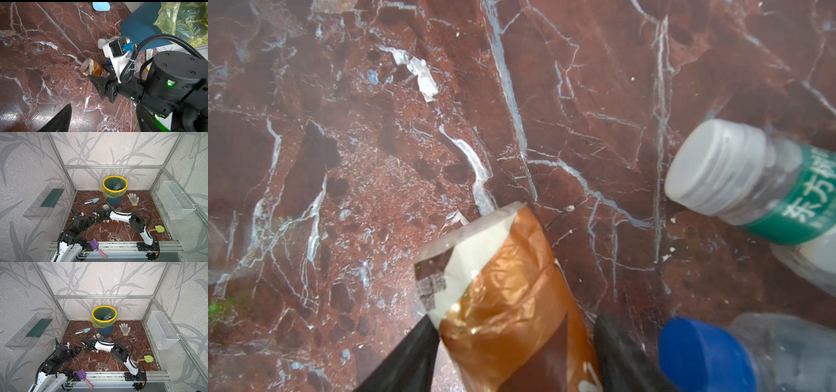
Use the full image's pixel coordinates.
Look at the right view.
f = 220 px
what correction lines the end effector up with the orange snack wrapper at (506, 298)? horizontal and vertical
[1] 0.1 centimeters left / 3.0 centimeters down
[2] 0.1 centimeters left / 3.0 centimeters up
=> [2]
